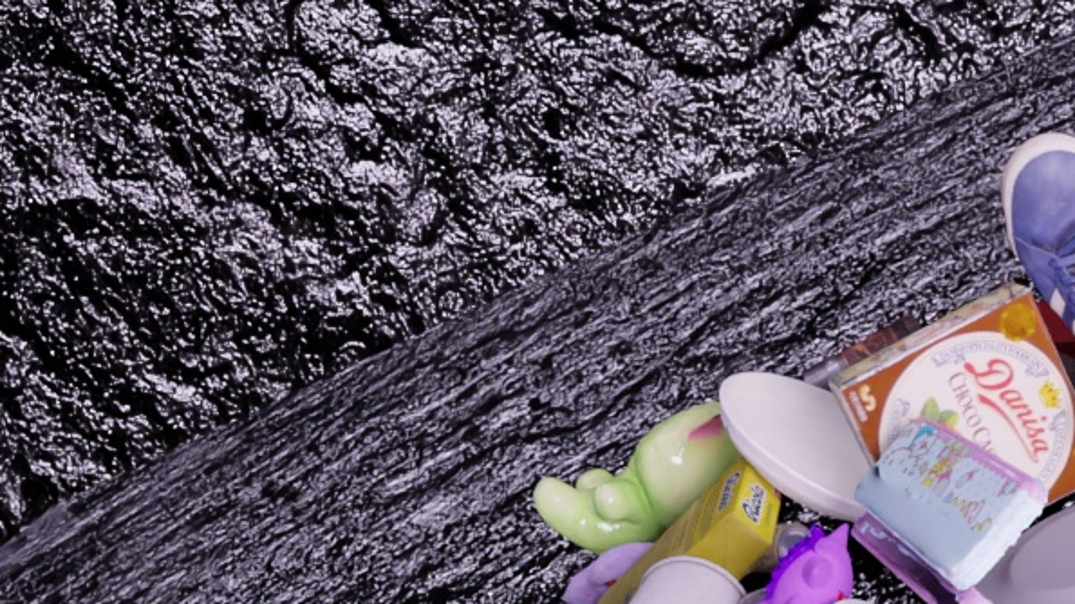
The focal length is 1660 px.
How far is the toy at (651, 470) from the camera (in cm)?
140.8
